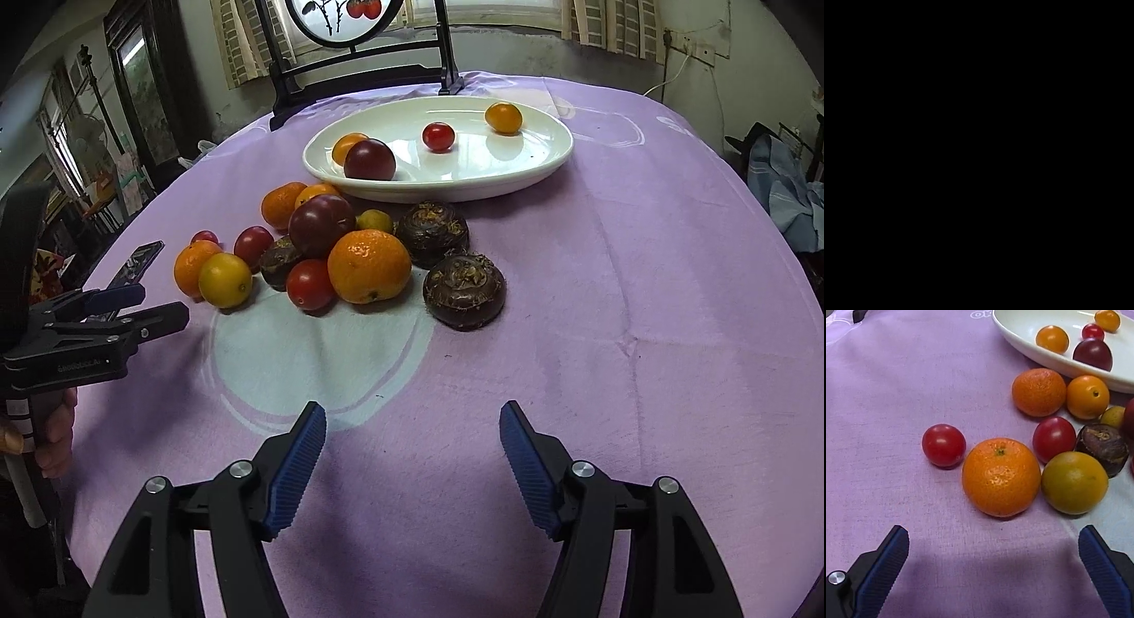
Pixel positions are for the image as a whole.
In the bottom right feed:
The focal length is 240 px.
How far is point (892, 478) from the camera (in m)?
0.16
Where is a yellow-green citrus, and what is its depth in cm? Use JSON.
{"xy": [1075, 483], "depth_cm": 12.4}
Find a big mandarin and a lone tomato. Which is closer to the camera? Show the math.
Big mandarin: pixel (1001, 477), depth ≈ 12.2 cm
Lone tomato: pixel (944, 446), depth ≈ 15.1 cm
Depths: 12.2 < 15.1
Answer: big mandarin
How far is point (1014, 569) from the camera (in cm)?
12.6
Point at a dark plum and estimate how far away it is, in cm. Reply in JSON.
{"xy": [1093, 354], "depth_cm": 19.0}
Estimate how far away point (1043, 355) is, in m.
0.19
